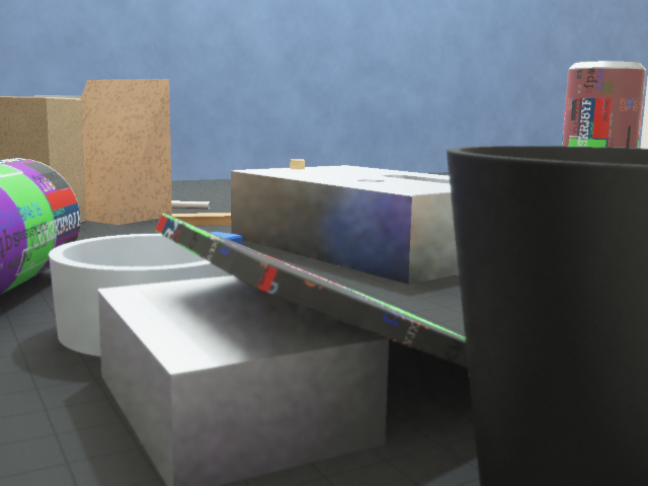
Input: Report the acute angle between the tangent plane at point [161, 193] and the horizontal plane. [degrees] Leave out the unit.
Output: 90
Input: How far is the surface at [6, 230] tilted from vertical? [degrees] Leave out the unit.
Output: 13
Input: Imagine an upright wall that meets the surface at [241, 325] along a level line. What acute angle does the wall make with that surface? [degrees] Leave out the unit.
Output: 90
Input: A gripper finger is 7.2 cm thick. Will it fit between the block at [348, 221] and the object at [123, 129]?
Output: yep
